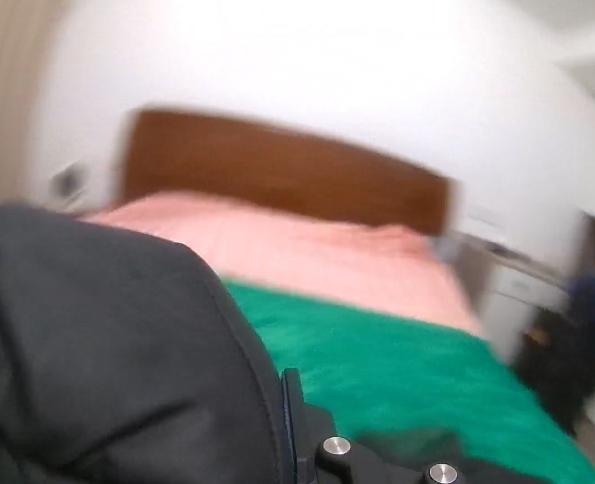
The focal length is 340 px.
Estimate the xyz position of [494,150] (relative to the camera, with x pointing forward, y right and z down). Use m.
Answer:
(2.048, 1.337, -0.665)

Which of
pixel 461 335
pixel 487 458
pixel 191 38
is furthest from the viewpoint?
pixel 191 38

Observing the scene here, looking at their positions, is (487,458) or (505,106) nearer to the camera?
(487,458)

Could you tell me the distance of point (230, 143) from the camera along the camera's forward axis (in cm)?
180.0

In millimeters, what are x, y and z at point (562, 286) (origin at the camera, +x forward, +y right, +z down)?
(1743, 1706, 196)

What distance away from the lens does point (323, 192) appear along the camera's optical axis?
1868 mm

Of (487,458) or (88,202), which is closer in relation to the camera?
(487,458)

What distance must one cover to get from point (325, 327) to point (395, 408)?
1.066 feet

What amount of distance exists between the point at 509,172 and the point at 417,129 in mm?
791

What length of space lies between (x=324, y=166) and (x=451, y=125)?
0.903m

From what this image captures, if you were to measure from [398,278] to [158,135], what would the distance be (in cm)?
144.9

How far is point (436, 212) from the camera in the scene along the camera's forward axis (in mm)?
1978

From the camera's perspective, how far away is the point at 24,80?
1402mm

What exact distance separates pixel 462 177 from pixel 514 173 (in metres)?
0.491

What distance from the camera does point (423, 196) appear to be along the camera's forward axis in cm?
195.6

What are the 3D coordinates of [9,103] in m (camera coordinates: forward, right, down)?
(1.343, -1.563, -0.871)

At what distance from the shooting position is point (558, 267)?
2.351 meters

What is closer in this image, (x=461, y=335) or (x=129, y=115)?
(x=461, y=335)

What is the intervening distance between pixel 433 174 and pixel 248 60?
1.237 meters

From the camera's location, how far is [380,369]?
717 mm

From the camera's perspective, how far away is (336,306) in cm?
105.7

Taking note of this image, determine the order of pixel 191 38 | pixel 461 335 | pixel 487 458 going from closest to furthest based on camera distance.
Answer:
pixel 487 458 < pixel 461 335 < pixel 191 38

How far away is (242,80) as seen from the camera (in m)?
1.800
